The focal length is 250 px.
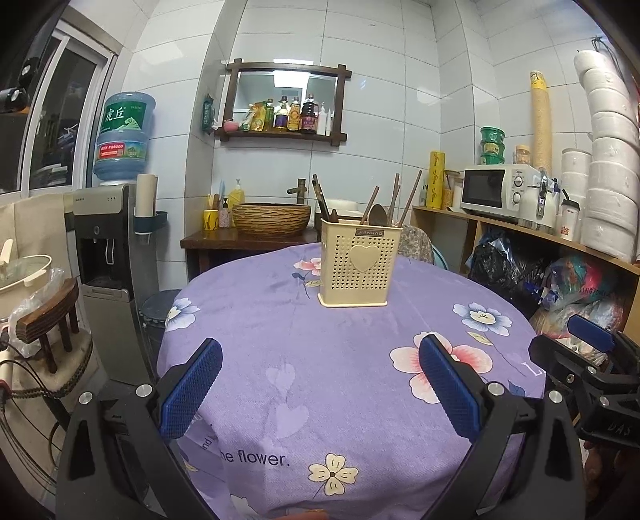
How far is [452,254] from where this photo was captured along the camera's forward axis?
137.7cm

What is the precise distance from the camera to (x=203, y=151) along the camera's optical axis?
108.3cm

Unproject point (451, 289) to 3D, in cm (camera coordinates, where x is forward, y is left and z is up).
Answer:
(57.8, -34.1, -5.4)

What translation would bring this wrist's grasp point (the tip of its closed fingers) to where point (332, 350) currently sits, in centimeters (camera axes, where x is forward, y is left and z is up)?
(19.2, -1.6, -7.8)

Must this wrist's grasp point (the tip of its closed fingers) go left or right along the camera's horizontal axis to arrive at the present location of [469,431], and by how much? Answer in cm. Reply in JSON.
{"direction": "right", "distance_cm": 4.8}

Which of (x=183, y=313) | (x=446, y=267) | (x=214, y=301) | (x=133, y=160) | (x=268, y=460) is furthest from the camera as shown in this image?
(x=446, y=267)

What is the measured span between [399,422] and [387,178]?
149.8cm

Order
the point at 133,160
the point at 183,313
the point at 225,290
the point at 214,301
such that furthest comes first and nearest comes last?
the point at 133,160, the point at 225,290, the point at 214,301, the point at 183,313

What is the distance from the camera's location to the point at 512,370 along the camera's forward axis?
0.261 meters

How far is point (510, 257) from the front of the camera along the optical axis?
0.754 m

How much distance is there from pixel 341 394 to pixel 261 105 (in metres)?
1.450

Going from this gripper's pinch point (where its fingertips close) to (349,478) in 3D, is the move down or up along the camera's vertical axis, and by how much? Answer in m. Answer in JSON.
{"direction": "down", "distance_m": 0.136}

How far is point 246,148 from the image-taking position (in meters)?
1.286

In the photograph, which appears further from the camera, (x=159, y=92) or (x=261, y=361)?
(x=159, y=92)

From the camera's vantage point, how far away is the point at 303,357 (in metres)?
0.302

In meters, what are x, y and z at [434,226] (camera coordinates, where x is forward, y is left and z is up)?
(1.570, -0.795, 0.294)

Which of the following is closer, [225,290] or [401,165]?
[225,290]

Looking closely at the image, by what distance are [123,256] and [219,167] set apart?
81.1cm

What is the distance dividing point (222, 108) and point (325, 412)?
5.187ft

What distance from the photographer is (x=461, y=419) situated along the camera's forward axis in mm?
63

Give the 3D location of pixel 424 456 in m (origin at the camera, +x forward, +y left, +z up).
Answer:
(0.159, -0.094, -0.170)

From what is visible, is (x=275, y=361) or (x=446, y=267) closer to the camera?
(x=275, y=361)

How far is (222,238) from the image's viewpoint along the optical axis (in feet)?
3.308

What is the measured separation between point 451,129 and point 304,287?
1524 mm

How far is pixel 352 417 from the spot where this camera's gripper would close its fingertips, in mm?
142

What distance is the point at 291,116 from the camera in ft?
3.915

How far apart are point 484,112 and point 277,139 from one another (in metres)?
1.314
